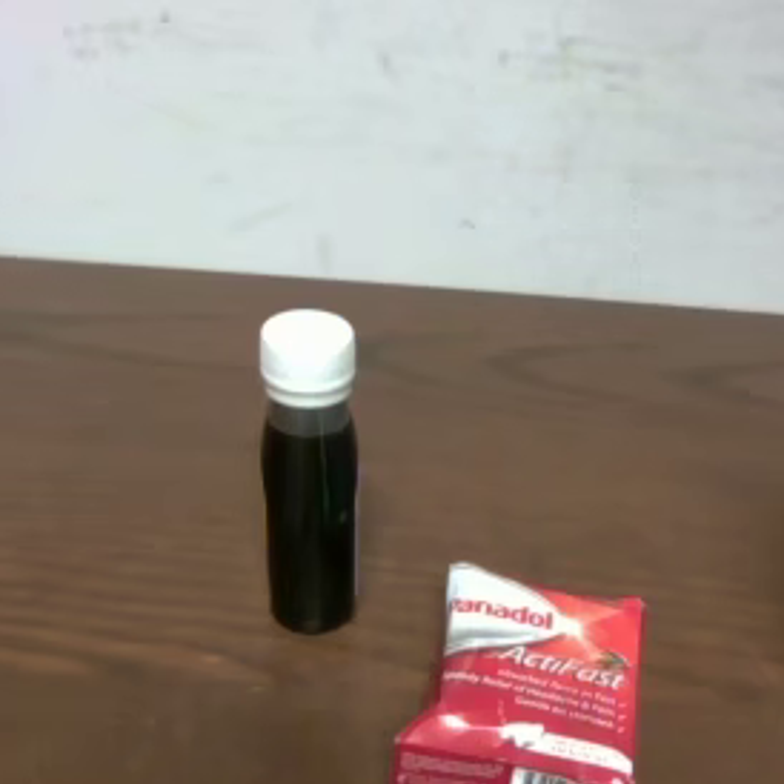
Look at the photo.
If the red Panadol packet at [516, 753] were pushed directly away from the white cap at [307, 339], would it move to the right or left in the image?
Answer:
right
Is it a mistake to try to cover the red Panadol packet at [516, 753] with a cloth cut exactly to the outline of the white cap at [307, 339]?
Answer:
yes
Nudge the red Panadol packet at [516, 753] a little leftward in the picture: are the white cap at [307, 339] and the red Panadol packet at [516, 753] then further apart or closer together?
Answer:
closer together
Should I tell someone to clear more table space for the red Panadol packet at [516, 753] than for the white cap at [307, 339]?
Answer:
yes
